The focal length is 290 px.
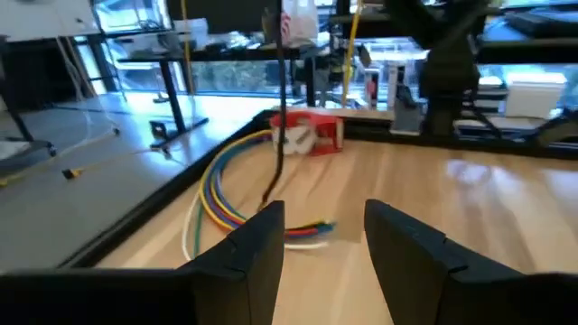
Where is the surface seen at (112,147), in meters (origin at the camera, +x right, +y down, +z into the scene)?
(-1.714, -0.169, 2.774)

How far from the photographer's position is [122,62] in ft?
7.441

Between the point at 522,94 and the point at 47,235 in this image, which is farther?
the point at 522,94

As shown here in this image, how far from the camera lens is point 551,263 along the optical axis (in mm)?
287

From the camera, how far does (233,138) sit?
58.4 centimetres

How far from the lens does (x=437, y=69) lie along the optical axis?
18.10 inches

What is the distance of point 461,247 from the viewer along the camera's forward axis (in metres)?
0.066

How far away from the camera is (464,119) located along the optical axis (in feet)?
1.760

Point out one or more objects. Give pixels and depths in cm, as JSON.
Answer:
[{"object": "red tape dispenser", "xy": [312, 134], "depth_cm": 52.3}]

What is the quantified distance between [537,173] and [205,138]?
273.6 cm

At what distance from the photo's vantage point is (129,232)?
1.198 feet

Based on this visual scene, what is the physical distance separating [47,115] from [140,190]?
2725 millimetres

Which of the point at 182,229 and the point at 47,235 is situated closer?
the point at 182,229

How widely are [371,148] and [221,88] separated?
11.339 ft

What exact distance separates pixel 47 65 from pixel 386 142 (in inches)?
179.04

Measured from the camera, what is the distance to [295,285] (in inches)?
11.22

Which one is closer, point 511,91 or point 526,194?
point 526,194

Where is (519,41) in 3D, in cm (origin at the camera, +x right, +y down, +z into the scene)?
(57.4, -31.3, 72.7)
